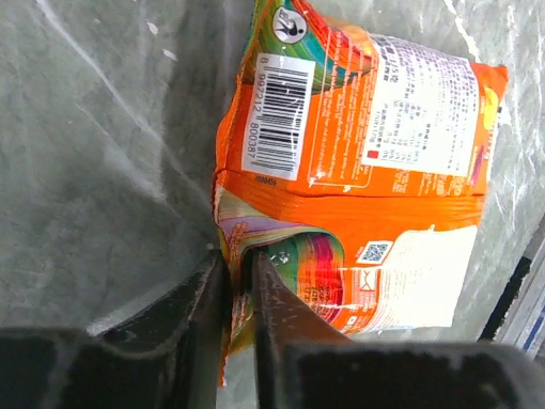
Input: Tell me which of the point at (2, 363) and the point at (245, 161) is more distant from the lens.
Output: point at (245, 161)
Input: When you look at this picture and think about how far things are from the camera, which would you say is nearer, the point at (380, 132) or the point at (400, 293)?
Output: point at (380, 132)
Input: What's the distance from my viewpoint to the point at (109, 310), in m? Digits only.
Output: 0.136
Input: Going by depth from the camera, is the point at (169, 217) the nearer one relative to the point at (452, 42)?
Output: yes
Input: Judging from the image, how far is the point at (452, 42) from the point at (2, 363), in m? Digits only.
Output: 0.229
